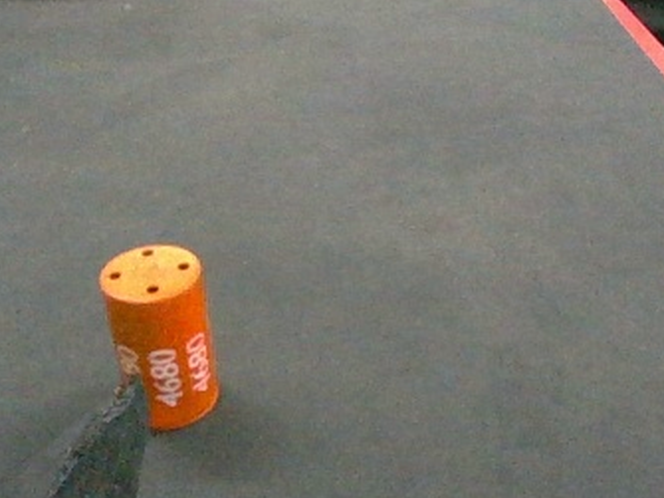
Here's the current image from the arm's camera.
From the lens, the surface at (627, 171) is about 64.9 cm away.
The z-distance from the camera to the surface at (633, 66) is 87.8 cm.
The surface at (431, 191) sits 61.5 cm from the camera.
Of the surface at (538, 320) and the surface at (60, 131), the one farther from the camera is the surface at (60, 131).
From the surface at (213, 10) to the surface at (431, 191) it is 56.0 cm.
A string stretched from the surface at (60, 131) to the surface at (629, 437) would measure 54.4 cm.
The estimated depth of the surface at (213, 10) from the camera is 104.9 cm.
